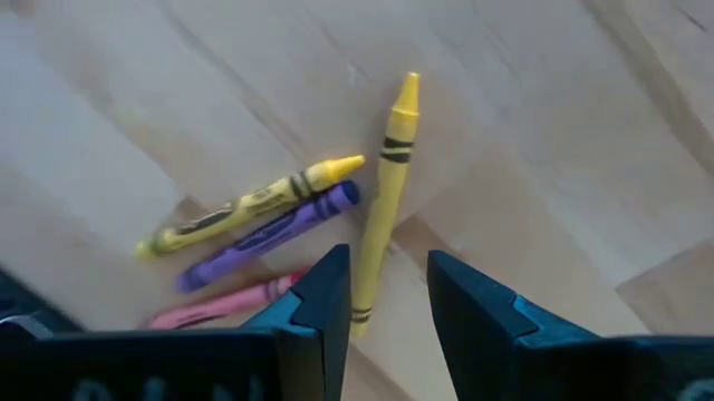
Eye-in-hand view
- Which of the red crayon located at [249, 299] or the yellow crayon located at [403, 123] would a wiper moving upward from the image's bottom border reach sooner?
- the red crayon
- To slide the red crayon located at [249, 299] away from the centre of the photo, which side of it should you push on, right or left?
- right
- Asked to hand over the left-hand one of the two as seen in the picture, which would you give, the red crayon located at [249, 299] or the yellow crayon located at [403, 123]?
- the red crayon
